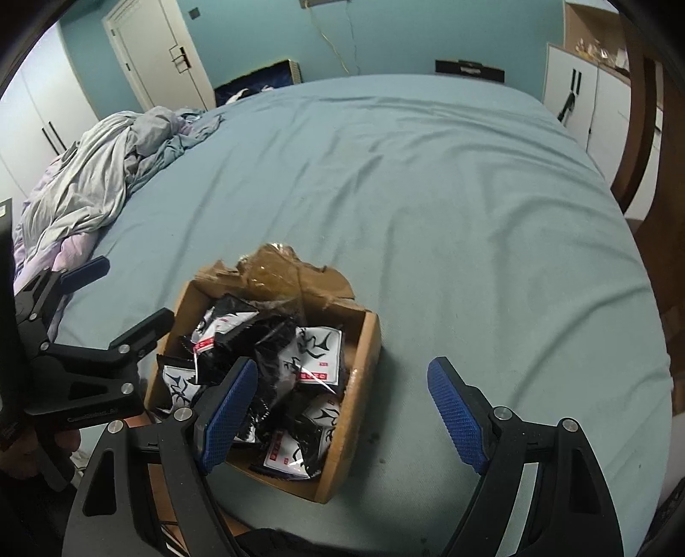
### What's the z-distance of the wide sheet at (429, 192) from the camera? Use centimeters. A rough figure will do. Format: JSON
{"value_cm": 33}

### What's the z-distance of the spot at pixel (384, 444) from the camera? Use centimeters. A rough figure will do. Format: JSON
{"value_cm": 20}

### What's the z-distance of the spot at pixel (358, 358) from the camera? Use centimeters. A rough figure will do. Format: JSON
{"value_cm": 18}

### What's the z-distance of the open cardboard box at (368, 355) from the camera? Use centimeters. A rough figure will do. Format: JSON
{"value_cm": 18}

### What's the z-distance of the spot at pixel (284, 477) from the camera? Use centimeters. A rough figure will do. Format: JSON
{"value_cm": 15}

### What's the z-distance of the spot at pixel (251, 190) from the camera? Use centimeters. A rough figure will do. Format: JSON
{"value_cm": 41}

